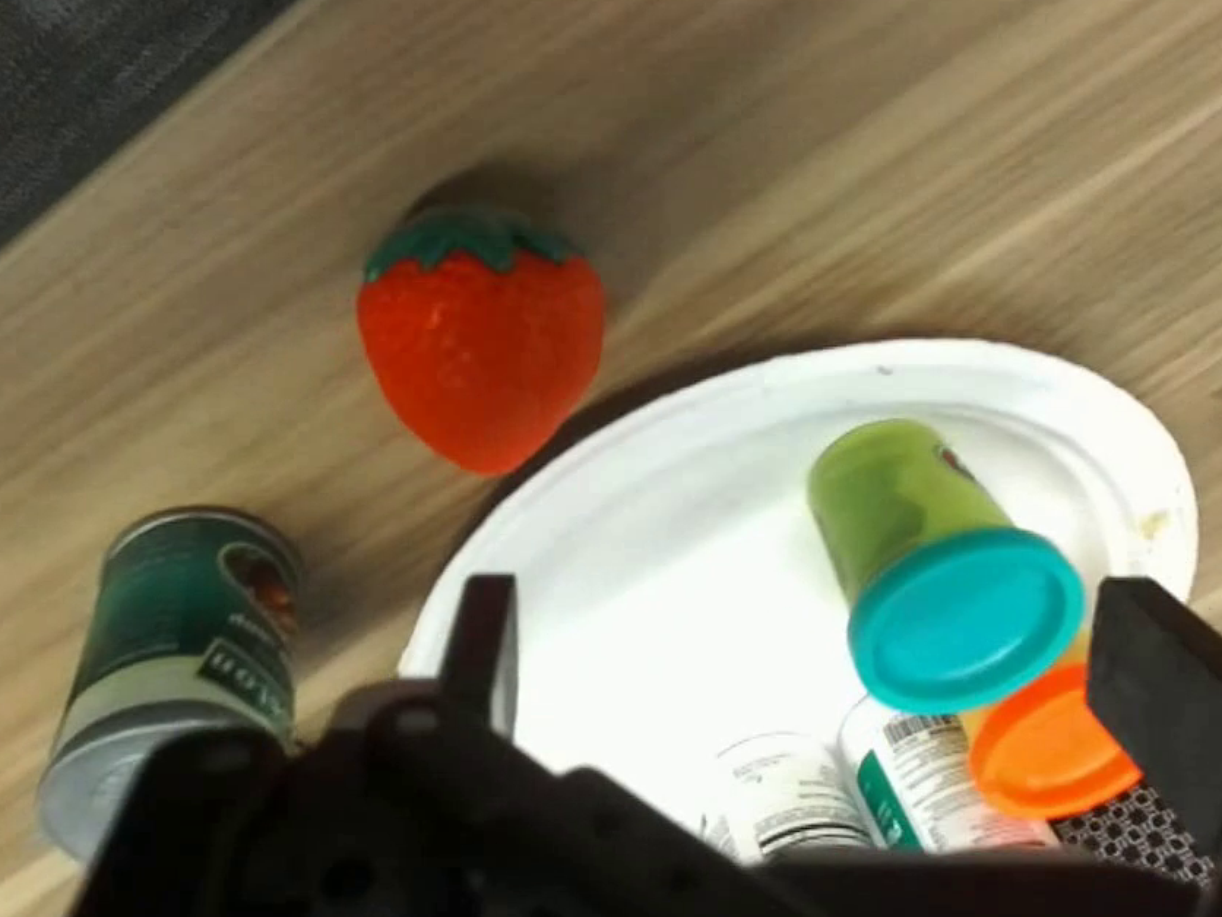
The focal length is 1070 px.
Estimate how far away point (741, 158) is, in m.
0.218
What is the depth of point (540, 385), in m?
0.192
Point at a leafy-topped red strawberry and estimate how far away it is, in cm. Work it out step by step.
Position in the image: (480, 357)
Opposite edges: (384, 239), (572, 412)
Span in pixels = √((572 - 384)² + (412 - 239)²) = 255 px
True span ≈ 4.6 cm
Depth = focal length × true span / span in pixels = 1070 × 4.6 / 255 = 19.3 cm
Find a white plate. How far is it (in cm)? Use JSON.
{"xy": [673, 574], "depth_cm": 27.6}
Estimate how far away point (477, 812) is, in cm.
9.4
